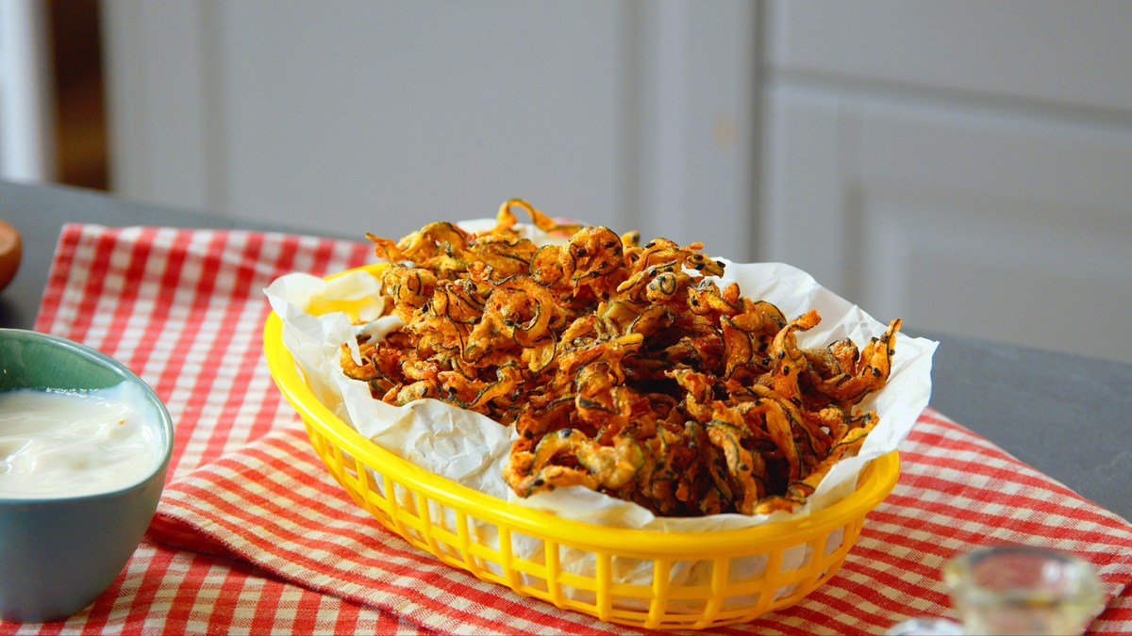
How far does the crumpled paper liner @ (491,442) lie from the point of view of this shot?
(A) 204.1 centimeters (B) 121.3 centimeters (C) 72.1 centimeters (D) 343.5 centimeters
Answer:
C
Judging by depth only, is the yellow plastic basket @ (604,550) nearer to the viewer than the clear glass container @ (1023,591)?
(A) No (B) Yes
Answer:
A
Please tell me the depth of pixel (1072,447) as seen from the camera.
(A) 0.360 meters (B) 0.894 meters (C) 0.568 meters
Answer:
B
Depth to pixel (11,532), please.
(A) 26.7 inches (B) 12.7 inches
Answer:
A
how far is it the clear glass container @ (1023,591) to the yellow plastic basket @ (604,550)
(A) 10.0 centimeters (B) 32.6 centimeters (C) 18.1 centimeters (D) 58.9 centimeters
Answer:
C
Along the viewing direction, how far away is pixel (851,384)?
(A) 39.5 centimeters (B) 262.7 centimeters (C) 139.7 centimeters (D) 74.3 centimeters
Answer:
D
